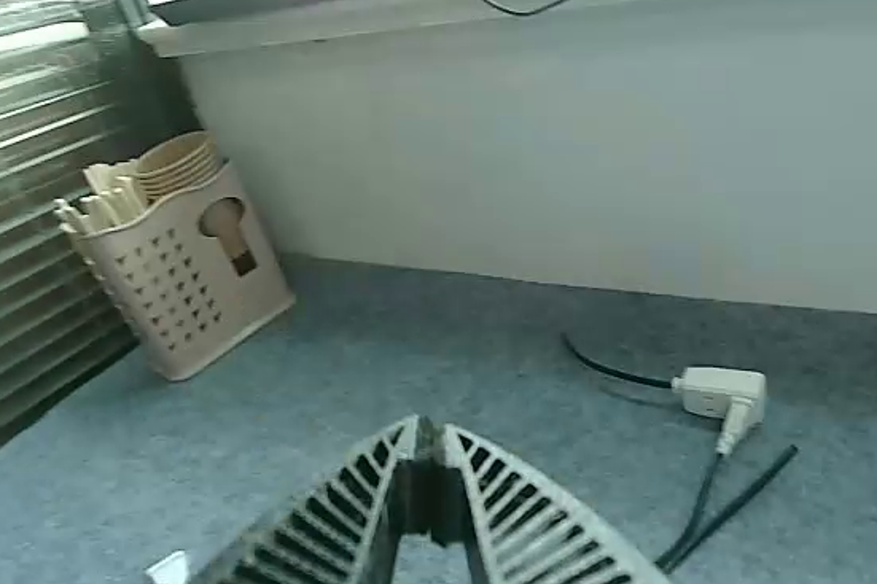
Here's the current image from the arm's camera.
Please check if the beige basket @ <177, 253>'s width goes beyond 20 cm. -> no
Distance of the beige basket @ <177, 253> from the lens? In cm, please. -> 63.1
